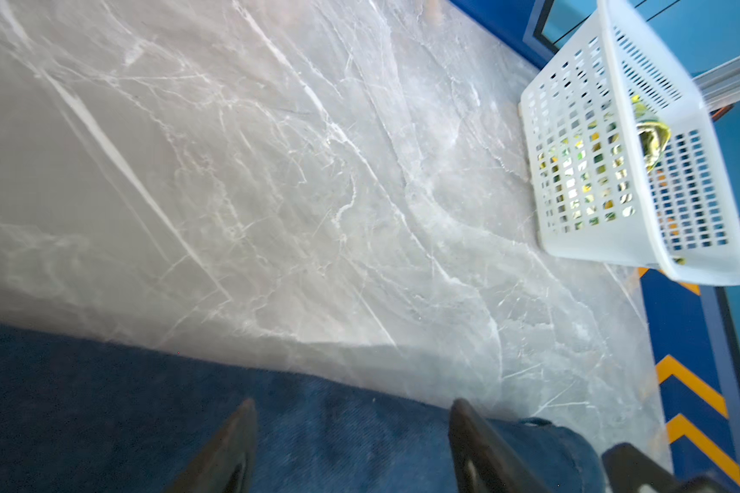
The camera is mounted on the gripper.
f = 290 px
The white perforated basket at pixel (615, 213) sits 28.6 cm from the gripper's fingertips.
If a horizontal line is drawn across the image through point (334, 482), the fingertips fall above it.
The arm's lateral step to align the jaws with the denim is 9.4 cm to the left.
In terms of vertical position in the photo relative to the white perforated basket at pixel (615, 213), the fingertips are further down.
